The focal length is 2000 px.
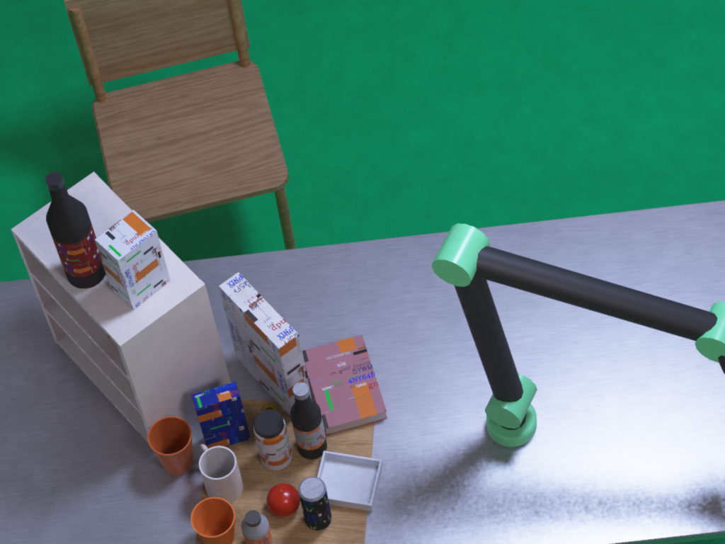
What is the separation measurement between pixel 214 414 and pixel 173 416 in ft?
0.30

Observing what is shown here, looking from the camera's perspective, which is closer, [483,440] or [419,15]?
[483,440]

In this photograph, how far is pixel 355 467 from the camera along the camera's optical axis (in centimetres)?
395.8

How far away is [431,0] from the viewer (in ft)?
19.13

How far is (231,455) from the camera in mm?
3897

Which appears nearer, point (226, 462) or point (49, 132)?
point (226, 462)

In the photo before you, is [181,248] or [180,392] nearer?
[180,392]

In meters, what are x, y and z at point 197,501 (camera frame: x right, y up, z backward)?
(-0.325, -0.453, -3.947)

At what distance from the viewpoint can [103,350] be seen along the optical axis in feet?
12.54

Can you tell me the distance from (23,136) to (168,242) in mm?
582

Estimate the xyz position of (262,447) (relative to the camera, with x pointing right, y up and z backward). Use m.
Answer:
(-0.195, -0.342, -3.894)

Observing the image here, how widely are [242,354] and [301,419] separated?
0.27 meters

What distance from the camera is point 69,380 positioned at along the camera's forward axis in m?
4.12

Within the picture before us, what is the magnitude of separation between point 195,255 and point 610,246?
5.065 ft

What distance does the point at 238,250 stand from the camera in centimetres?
539.9

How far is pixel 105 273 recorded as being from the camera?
3.76 m

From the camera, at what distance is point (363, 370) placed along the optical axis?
4048 millimetres
